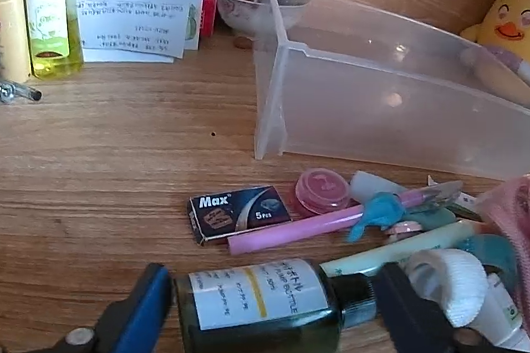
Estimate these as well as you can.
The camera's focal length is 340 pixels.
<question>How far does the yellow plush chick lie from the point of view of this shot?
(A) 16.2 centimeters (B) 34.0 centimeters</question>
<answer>(B)</answer>
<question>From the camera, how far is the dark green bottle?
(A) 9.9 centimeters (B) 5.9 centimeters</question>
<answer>(A)</answer>
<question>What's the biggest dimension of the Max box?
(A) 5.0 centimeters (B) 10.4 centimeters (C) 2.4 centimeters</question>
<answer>(A)</answer>
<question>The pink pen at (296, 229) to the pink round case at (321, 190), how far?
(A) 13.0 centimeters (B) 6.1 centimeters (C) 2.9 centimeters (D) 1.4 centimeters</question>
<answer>(C)</answer>
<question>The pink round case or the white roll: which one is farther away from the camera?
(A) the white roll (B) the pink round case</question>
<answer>(B)</answer>
